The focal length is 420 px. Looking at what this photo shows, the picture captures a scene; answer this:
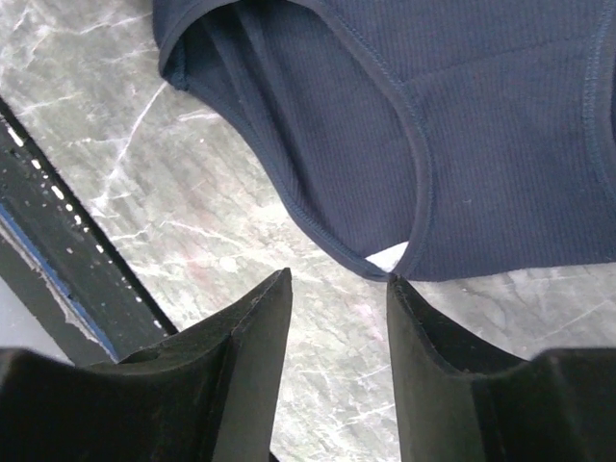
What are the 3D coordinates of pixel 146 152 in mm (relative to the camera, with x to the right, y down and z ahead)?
(-86, -43, 235)

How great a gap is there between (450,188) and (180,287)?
0.18 m

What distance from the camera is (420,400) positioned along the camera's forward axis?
72 millimetres

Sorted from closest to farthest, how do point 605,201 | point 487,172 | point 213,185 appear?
point 605,201 → point 487,172 → point 213,185

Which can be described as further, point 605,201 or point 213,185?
point 213,185

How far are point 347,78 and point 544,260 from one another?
108mm

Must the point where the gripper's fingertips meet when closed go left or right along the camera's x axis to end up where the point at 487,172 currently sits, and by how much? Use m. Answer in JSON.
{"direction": "right", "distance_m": 0.060}

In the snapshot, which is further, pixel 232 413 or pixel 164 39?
pixel 164 39

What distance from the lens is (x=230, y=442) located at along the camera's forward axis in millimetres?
81

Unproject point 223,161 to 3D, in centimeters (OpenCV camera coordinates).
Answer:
(-4.2, -3.5, 21.5)

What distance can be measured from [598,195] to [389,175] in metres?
0.08

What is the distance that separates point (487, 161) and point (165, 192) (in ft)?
0.56

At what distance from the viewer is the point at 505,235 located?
162 millimetres

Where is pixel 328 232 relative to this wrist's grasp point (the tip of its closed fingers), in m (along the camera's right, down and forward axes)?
(0.000, -0.017, 0.049)

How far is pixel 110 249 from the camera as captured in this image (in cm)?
28.2

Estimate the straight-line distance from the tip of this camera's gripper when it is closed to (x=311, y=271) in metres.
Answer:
0.07

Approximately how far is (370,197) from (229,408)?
0.397ft

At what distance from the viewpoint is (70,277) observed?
0.31 m

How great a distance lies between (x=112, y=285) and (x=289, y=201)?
16.2cm

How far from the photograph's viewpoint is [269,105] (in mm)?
187

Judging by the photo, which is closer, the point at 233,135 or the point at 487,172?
the point at 487,172

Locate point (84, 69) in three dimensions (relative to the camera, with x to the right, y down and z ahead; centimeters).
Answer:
(-11.7, -8.5, 23.2)

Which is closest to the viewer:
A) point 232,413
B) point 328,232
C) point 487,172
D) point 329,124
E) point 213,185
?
point 232,413

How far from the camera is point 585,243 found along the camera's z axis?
5.89 inches

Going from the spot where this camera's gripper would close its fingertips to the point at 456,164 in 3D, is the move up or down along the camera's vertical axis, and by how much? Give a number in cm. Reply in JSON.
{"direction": "up", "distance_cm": 4.4}

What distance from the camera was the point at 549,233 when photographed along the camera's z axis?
15.5cm

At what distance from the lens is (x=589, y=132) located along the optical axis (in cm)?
12.9
